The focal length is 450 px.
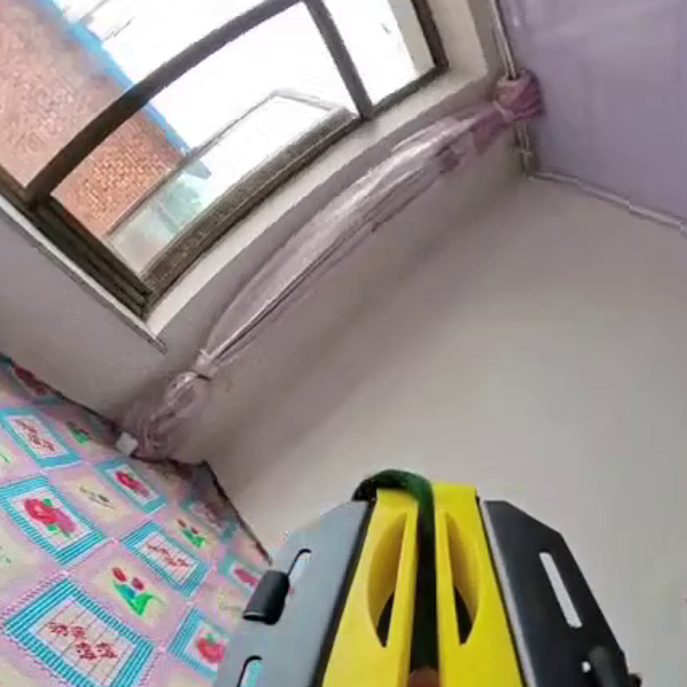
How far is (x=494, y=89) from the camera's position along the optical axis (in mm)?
2133

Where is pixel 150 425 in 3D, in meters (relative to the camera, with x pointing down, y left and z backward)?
(0.297, 0.814, -1.814)

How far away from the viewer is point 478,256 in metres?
2.256

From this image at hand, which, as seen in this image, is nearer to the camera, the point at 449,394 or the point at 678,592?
the point at 678,592

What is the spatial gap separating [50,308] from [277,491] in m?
1.184

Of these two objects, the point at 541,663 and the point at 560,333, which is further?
the point at 560,333

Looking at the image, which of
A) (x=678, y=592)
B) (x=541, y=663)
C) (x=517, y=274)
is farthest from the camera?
(x=517, y=274)

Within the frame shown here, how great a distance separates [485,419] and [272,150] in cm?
154.2

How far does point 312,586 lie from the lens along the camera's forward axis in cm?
8.0

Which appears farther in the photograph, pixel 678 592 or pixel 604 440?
pixel 604 440

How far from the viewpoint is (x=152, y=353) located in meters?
1.798

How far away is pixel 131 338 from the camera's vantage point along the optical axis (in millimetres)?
1709

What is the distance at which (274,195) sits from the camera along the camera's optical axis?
1991mm

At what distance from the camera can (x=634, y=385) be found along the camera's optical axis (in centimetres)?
159.0

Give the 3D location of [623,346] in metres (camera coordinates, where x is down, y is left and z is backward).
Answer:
(-0.050, -1.173, -1.704)

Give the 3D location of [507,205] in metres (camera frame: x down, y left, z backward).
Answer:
(-0.812, -0.866, -2.425)

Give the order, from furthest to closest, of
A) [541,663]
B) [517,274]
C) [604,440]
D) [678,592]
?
[517,274] > [604,440] > [678,592] > [541,663]

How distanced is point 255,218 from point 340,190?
373 mm

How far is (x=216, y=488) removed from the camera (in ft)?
6.820

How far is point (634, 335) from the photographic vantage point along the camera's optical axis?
1714 mm

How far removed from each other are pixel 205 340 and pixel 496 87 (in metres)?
1.854

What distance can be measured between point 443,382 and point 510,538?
6.150 ft

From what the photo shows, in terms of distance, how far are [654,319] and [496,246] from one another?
86.4cm
